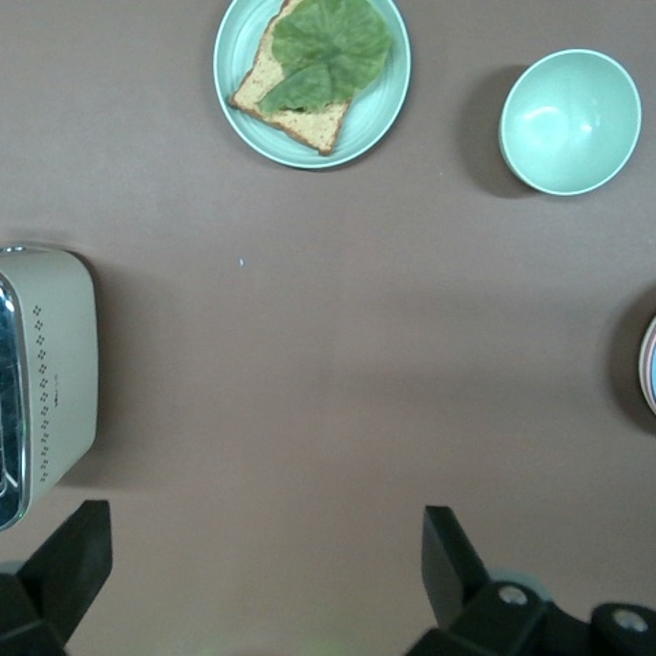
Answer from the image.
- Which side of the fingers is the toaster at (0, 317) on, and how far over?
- 23.6 centimeters to the left to line up with the toaster at (0, 317).
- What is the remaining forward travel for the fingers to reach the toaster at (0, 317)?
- 27.1 centimeters along the approach axis.
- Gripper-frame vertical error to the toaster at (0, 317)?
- The up/down move of the end effector in its own frame that lines it up with the toaster at (0, 317) is 5.2 centimeters up.
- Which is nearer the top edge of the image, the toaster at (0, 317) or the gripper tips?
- The toaster at (0, 317) is nearer the top of the image than the gripper tips.
